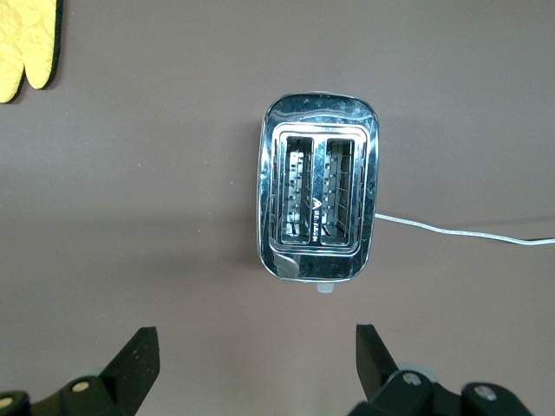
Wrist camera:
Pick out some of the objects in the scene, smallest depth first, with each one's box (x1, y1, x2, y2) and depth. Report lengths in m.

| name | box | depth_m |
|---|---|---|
| silver toaster | [257, 92, 378, 285] | 0.429 |
| yellow oven mitt | [0, 0, 62, 103] | 0.583 |

